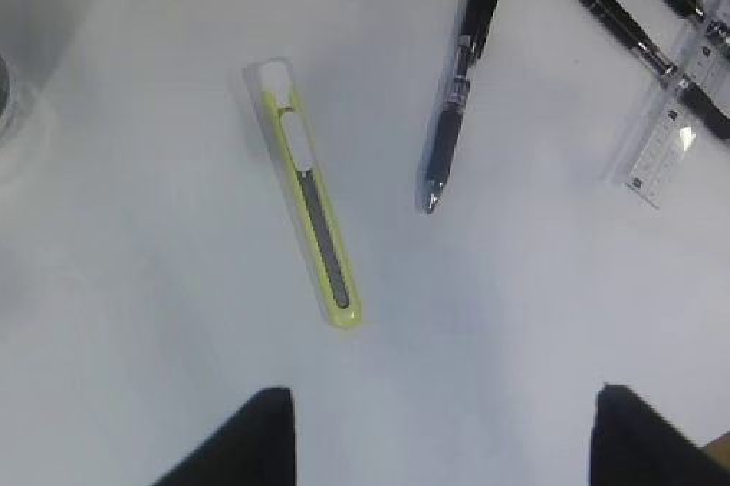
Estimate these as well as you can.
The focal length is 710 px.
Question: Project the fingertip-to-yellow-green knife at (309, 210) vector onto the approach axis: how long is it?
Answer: Roughly 21.3 centimetres

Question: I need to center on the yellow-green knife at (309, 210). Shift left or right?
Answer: Left

